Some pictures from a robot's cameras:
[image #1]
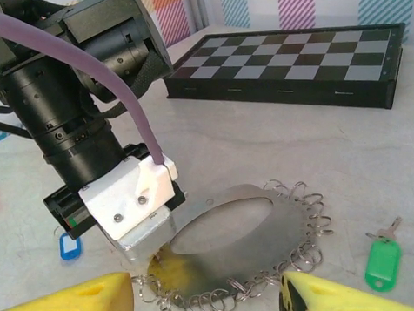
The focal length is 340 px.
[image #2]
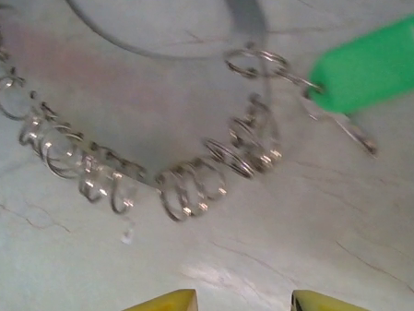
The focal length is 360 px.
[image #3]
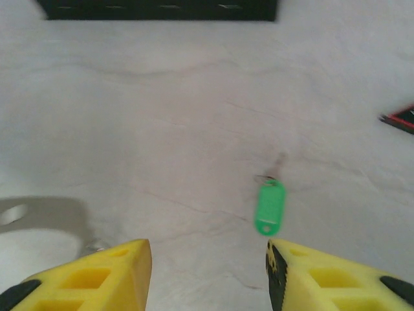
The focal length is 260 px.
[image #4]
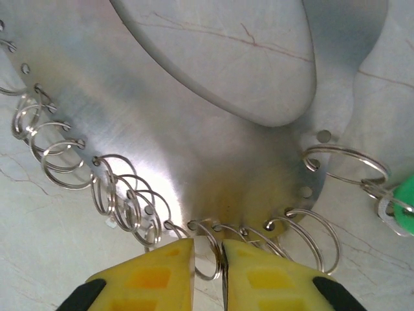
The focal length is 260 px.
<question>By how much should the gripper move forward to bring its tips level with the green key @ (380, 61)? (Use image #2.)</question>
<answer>2.2 inches</answer>
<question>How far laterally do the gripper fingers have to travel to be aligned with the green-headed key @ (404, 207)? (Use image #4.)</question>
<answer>right 2.4 inches</answer>
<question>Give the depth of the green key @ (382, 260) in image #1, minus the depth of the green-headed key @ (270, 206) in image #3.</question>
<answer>2.3 inches</answer>
